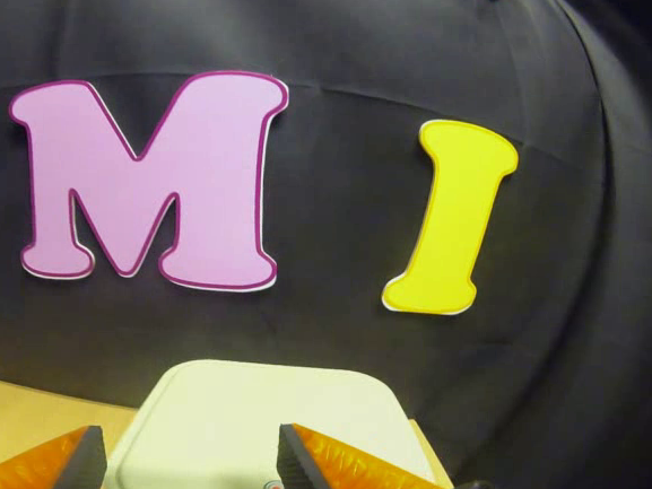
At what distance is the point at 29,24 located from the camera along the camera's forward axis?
0.279 metres

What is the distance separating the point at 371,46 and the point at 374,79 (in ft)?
0.173

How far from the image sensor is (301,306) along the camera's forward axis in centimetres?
48.0

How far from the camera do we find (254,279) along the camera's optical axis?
0.449 m

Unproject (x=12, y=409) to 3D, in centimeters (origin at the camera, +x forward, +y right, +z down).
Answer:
(41.8, -54.8, 35.1)

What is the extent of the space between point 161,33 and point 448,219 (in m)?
0.444

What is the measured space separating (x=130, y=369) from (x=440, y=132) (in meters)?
0.594

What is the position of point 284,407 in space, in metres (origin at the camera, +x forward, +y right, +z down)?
(0.254, -0.024, 0.139)

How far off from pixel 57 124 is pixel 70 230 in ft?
0.527

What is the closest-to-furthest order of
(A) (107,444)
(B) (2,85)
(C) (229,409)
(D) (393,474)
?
(D) (393,474)
(C) (229,409)
(B) (2,85)
(A) (107,444)

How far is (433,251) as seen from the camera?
488mm

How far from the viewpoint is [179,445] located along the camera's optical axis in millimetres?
180

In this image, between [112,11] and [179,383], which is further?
[112,11]

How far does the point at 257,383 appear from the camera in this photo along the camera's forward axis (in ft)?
0.926

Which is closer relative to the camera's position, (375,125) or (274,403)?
(274,403)

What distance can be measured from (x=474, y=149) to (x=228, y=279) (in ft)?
1.267

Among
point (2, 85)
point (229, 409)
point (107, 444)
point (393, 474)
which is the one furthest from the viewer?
point (107, 444)

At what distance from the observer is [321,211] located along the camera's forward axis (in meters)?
0.444

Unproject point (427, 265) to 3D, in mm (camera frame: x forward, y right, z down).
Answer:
(494, 144, 29)

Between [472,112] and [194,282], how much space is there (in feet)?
1.518

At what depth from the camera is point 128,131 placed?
36.3 centimetres

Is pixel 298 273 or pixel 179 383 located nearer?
pixel 179 383

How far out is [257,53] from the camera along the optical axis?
0.375 meters
